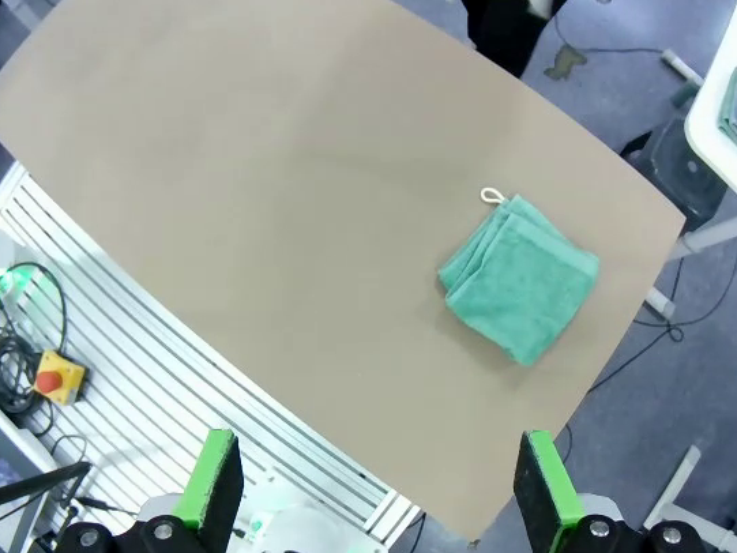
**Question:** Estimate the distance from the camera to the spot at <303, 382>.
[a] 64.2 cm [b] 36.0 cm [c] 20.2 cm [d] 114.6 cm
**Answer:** a

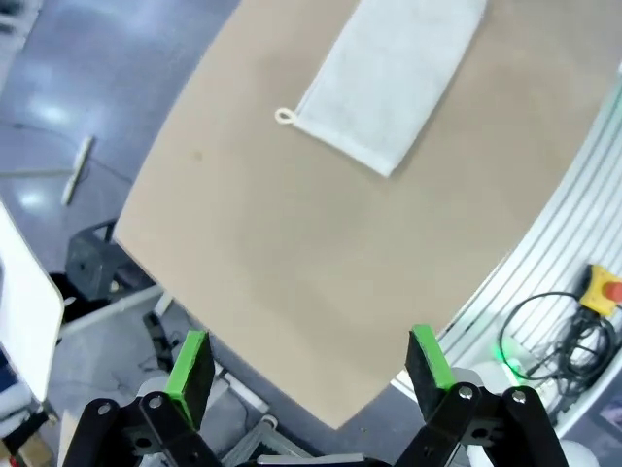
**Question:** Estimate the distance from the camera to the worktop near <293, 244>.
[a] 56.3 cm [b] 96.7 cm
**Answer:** a

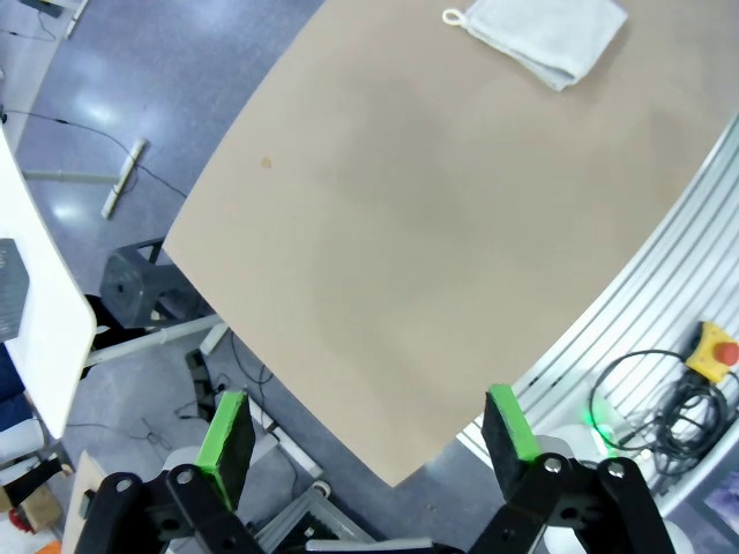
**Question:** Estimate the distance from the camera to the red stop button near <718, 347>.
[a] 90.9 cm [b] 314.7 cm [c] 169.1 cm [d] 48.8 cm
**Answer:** d

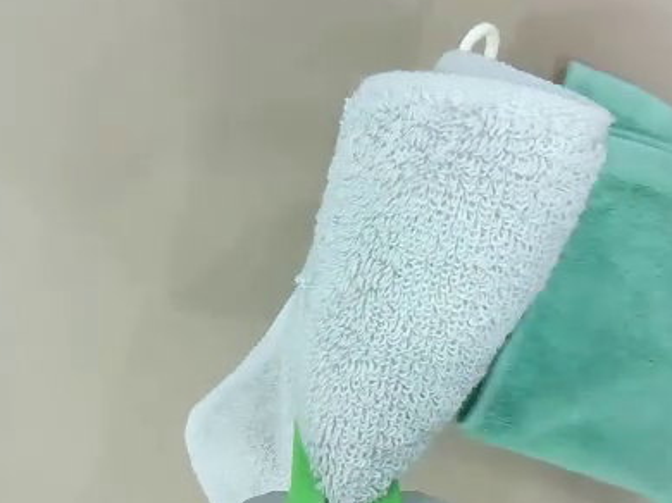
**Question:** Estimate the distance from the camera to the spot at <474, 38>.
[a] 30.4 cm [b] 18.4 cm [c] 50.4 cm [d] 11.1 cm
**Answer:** a

